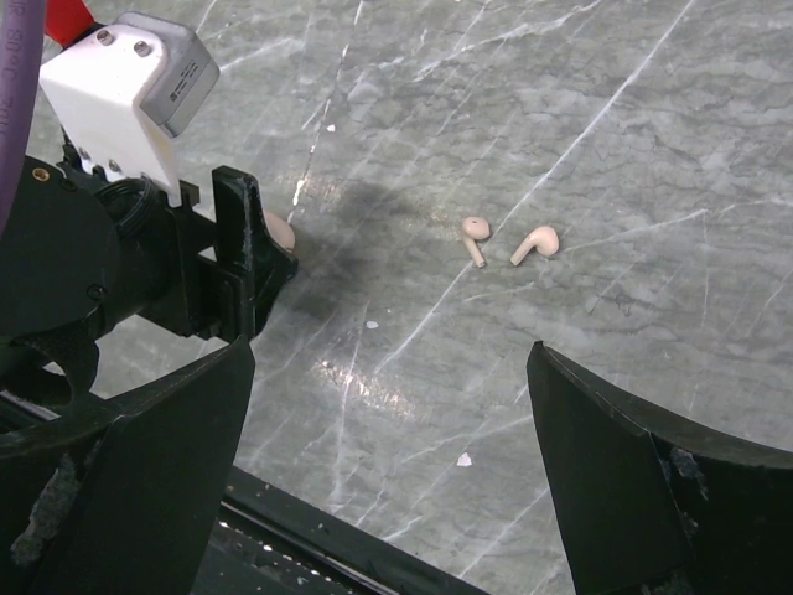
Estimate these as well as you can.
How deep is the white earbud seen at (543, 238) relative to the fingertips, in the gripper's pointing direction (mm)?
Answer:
132 millimeters
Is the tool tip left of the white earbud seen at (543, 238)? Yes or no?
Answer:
Yes
